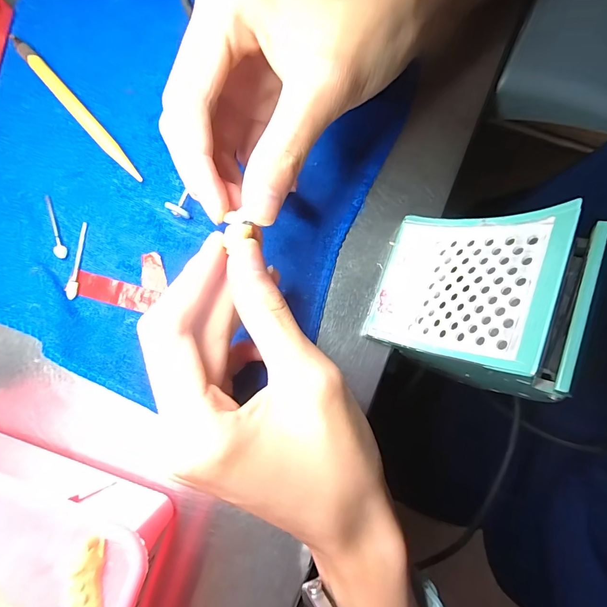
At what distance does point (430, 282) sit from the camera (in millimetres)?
201

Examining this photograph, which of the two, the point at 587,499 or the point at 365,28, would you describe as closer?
the point at 365,28

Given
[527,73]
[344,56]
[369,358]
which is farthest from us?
[527,73]

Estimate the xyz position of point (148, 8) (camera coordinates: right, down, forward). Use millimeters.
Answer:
(-103, -197, 247)

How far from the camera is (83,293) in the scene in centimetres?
21.5

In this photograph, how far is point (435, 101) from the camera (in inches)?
9.89

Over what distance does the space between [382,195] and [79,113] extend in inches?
7.63

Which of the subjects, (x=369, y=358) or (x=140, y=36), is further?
(x=140, y=36)

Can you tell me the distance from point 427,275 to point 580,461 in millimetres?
182

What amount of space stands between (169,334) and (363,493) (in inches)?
3.82

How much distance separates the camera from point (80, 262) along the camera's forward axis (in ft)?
0.717

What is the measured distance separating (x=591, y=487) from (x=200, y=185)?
30.5 cm

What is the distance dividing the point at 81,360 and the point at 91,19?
0.228 m

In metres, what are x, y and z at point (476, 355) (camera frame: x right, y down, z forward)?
(0.077, 0.024, 0.165)

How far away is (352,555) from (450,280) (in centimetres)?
13.4

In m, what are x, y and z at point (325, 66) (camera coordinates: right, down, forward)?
(0.008, -0.087, 0.136)

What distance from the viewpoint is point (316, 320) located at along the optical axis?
0.697 ft

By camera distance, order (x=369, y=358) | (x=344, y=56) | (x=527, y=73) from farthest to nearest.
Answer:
(x=527, y=73) → (x=369, y=358) → (x=344, y=56)

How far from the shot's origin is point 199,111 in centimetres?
13.9

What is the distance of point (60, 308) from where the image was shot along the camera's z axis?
0.684 feet

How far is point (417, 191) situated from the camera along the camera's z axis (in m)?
0.226

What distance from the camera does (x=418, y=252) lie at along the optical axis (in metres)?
0.208
